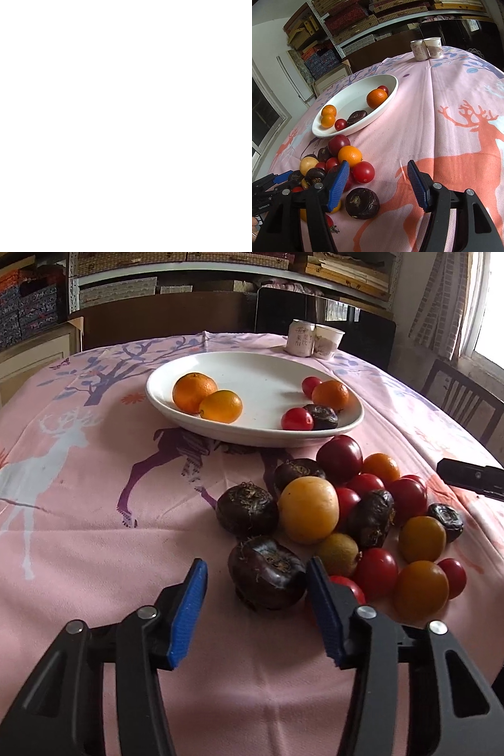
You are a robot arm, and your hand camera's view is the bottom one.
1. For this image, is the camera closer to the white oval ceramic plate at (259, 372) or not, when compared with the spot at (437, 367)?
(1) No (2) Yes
2
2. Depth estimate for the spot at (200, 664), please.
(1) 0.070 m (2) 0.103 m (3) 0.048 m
2
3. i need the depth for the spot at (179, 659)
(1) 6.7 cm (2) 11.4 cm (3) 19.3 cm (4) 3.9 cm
1
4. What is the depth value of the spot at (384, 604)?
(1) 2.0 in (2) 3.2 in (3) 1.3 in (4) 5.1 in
4
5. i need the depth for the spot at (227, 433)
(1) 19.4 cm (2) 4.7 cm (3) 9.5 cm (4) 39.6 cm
1
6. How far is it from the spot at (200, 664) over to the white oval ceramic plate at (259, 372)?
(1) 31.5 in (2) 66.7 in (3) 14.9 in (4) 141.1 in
3
